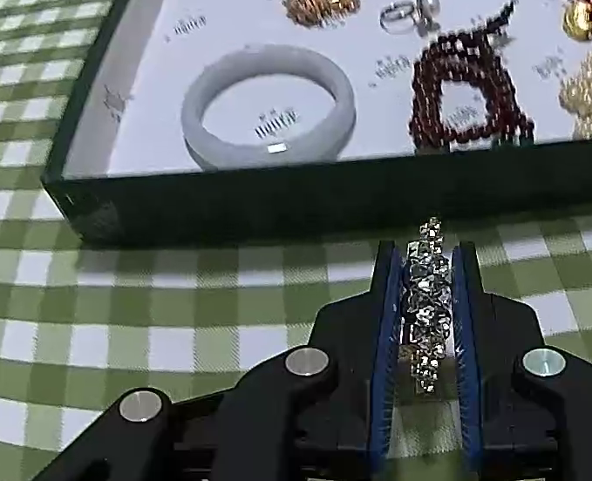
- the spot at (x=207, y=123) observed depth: 21.4 centimetres
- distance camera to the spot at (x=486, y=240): 17.0 centimetres
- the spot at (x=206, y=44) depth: 24.6 centimetres
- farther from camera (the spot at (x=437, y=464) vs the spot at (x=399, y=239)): The spot at (x=399, y=239)
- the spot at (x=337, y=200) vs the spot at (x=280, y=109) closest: The spot at (x=337, y=200)
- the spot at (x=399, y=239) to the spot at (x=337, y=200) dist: 2.7 centimetres
